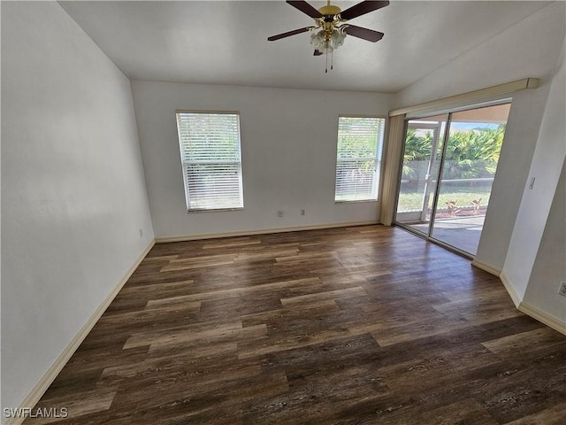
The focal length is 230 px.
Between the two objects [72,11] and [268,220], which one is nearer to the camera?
[72,11]

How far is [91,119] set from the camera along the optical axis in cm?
226

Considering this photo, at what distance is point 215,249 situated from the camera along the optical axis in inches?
144

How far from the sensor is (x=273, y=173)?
4082 mm

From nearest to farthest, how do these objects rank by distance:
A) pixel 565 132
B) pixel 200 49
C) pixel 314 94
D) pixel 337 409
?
pixel 337 409
pixel 565 132
pixel 200 49
pixel 314 94

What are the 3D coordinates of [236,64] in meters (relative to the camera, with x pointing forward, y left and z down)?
(2.99, 0.60, -1.91)

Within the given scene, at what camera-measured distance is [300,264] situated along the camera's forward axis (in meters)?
3.12

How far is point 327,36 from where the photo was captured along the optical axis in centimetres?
174

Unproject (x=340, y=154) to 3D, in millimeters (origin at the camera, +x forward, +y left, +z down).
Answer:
(4348, -1066, -1082)

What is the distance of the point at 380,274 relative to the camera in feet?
9.38

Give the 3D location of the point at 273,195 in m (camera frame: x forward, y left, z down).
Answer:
(4.19, 0.17, -0.31)

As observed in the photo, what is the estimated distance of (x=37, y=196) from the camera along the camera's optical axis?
1.55 metres

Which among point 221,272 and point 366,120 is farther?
point 366,120

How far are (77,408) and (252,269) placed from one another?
1.87 meters

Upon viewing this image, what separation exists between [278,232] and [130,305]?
8.39ft

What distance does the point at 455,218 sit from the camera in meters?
3.61

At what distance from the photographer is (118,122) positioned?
286 centimetres

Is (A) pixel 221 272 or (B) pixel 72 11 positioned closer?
(B) pixel 72 11

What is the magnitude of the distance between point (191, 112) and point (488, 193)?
4273 millimetres

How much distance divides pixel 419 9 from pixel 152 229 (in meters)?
4.39

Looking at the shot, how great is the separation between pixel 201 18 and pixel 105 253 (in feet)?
8.08

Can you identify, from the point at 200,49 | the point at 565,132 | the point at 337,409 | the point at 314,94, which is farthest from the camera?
the point at 314,94

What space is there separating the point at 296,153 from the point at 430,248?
263 centimetres
